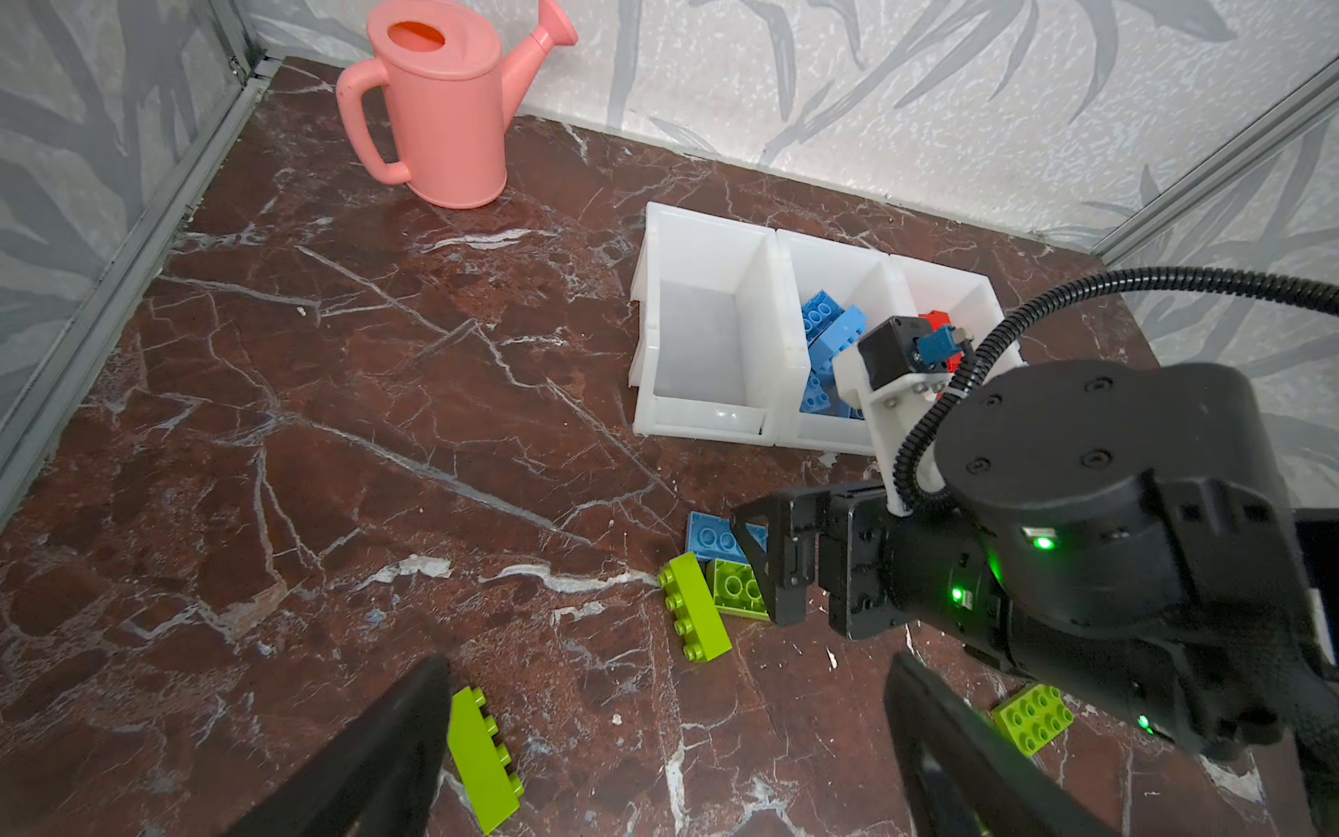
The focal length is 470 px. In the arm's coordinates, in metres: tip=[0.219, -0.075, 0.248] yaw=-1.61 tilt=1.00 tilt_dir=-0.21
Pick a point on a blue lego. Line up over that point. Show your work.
Blue lego: pixel (834, 333)
Where the gripper would land: (563, 696)
Offset right in the image ~ 0.207 m
Offset up in the image ~ 0.262 m
Image right, in the arm's axes = (cos(yaw), sin(yaw)) = (cos(-1.61), sin(-1.61)) = (-0.039, -0.999)
Image up, in the arm's axes = (-sin(yaw), cos(yaw)) = (0.999, -0.039)
Move = offset right * image right + offset up * image up = 0.207 * (-0.039, -0.999) + 0.262 * (0.999, -0.039) = (0.254, -0.217) m
New position = tip + move = (0.219, -0.075) + (0.254, -0.217) = (0.473, -0.292) m
Distance to move = sqrt(0.254**2 + (-0.217)**2) = 0.334 m
Lined up before moving (within 0.02 m)? 0.334 >= 0.02, so no
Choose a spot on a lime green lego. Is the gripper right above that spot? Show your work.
Lime green lego: pixel (481, 757)
Where the gripper would land: (563, 696)
Offset right in the image ~ -0.043 m
Offset up in the image ~ -0.027 m
Image right, in the arm's axes = (cos(yaw), sin(yaw)) = (cos(-1.61), sin(-1.61)) = (-0.039, -0.999)
Image up, in the arm's axes = (-sin(yaw), cos(yaw)) = (0.999, -0.039)
Move = offset right * image right + offset up * image up = -0.043 * (-0.039, -0.999) + (-0.027) * (0.999, -0.039) = (-0.025, 0.044) m
New position = tip + move = (0.219, -0.075) + (-0.025, 0.044) = (0.194, -0.031) m
Distance to move = sqrt((-0.025)**2 + 0.044**2) = 0.051 m
Lined up (within 0.02 m)? 0.051 >= 0.02, so no
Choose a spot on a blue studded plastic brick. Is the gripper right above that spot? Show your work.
Blue studded plastic brick: pixel (713, 545)
Where the gripper would land: (563, 696)
Offset right in the image ~ 0.103 m
Offset up in the image ~ 0.093 m
Image right, in the arm's axes = (cos(yaw), sin(yaw)) = (cos(-1.61), sin(-1.61)) = (-0.039, -0.999)
Image up, in the arm's axes = (-sin(yaw), cos(yaw)) = (0.999, -0.039)
Move = offset right * image right + offset up * image up = 0.103 * (-0.039, -0.999) + 0.093 * (0.999, -0.039) = (0.089, -0.107) m
New position = tip + move = (0.219, -0.075) + (0.089, -0.107) = (0.308, -0.182) m
Distance to move = sqrt(0.089**2 + (-0.107)**2) = 0.139 m
Lined up (within 0.02 m)? 0.139 >= 0.02, so no
